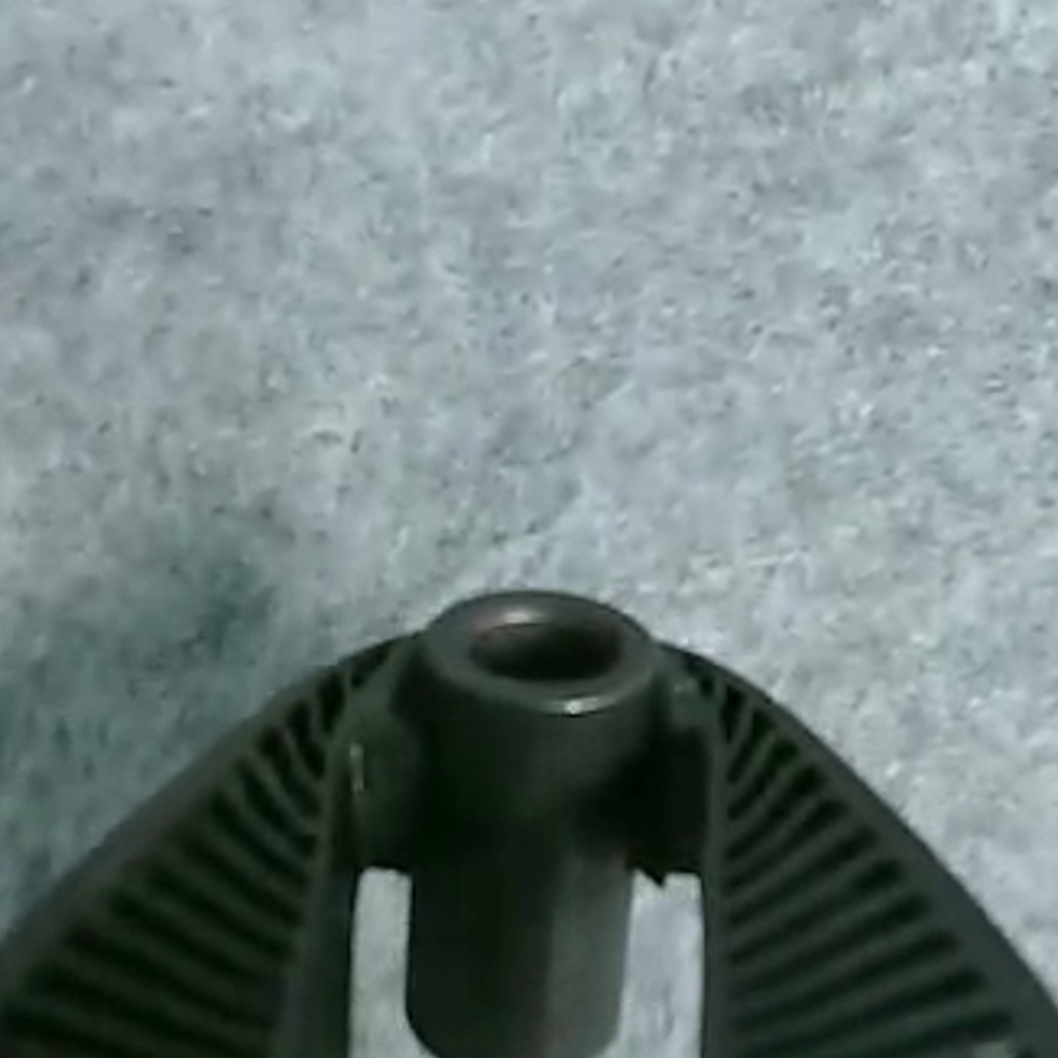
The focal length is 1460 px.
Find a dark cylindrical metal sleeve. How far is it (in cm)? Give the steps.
Pixel: (530, 696)
Edges: (419, 828), (626, 844)
Apparent size = √((626 - 419)² + (844 - 828)²) = 208 px
Physical size ≈ 1.6 cm
Distance = focal length · physical size / apparent size = 1460 · 1.6 / 208 = 11.2 cm
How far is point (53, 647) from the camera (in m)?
0.159
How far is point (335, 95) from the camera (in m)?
0.181
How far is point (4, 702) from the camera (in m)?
0.157
